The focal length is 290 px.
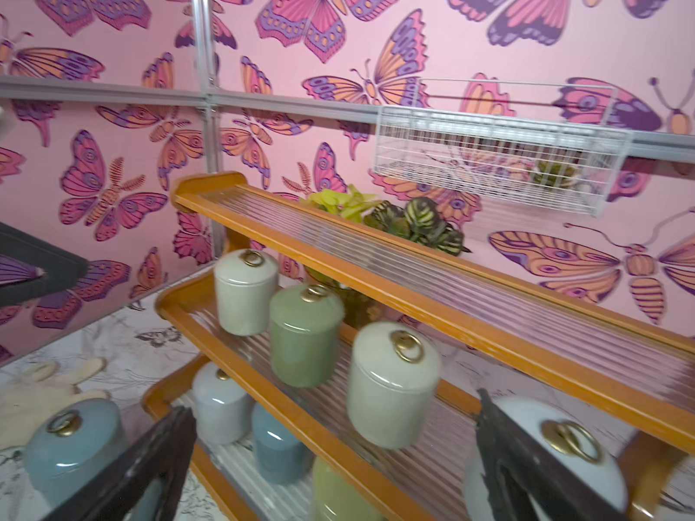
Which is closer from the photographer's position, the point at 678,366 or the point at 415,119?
the point at 678,366

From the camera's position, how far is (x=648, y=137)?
0.401 meters

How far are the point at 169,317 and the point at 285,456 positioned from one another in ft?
0.692

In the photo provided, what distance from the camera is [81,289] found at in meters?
0.591

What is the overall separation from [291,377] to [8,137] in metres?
0.588

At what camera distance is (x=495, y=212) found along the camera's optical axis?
0.548 m

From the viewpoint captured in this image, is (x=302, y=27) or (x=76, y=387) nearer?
(x=76, y=387)

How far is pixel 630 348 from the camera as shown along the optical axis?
20.2 centimetres

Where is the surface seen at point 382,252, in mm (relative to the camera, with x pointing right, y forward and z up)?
(33, 281, 7)

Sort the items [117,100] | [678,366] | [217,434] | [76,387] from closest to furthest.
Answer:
[678,366] < [217,434] < [76,387] < [117,100]

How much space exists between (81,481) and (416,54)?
2.366 feet

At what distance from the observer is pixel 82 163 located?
0.533 m

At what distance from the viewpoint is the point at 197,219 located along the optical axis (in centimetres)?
80.8

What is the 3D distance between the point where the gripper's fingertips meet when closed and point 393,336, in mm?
167

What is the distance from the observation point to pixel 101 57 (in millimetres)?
520

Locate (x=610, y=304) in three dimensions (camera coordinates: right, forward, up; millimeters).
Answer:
(442, 517, -69)

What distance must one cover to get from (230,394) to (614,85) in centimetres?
64.8

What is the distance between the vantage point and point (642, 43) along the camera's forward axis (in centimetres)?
40.2

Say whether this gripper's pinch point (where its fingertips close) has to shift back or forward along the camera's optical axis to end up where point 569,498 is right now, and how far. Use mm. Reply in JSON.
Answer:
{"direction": "back", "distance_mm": 33}

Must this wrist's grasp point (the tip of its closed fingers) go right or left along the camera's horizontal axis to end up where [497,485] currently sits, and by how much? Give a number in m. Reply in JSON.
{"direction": "right", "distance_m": 0.047}

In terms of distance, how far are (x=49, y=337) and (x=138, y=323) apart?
7.25 inches

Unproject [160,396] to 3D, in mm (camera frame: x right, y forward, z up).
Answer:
(-274, 418, -186)

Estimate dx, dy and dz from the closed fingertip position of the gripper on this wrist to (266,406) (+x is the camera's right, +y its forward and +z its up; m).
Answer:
(-0.074, 0.183, -0.081)

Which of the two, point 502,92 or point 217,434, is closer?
point 217,434

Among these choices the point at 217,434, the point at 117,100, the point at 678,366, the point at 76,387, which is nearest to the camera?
the point at 678,366

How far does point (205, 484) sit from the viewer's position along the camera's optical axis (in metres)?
0.339

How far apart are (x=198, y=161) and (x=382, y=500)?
2.636ft
